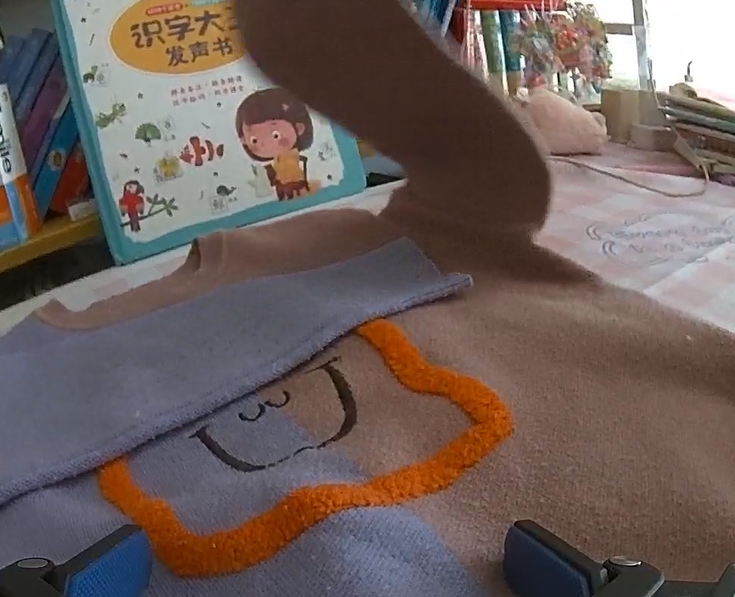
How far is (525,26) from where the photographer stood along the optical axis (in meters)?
0.682

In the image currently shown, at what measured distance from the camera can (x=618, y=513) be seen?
15.2cm

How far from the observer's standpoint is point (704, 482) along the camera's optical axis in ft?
0.512

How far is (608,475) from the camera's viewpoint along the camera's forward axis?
0.550 feet

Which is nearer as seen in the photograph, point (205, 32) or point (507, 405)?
point (507, 405)

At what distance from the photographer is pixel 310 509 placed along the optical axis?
0.148 metres

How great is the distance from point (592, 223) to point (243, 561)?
0.365 m

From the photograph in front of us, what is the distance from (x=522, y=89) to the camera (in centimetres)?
67.3

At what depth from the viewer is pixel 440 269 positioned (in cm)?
31.6

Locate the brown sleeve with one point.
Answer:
[404,76]

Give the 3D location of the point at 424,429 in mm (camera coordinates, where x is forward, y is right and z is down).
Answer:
(197, 20, 46)

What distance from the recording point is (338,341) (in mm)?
256

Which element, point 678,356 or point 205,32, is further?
point 205,32

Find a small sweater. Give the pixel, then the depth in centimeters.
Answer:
(592, 414), 19.6 centimeters

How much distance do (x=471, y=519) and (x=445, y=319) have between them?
0.409 ft

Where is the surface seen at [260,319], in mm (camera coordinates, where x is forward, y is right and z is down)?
(278, -53, 10)

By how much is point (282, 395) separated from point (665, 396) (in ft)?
0.513

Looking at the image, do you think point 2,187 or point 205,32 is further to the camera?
point 205,32

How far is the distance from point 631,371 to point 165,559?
19.0cm
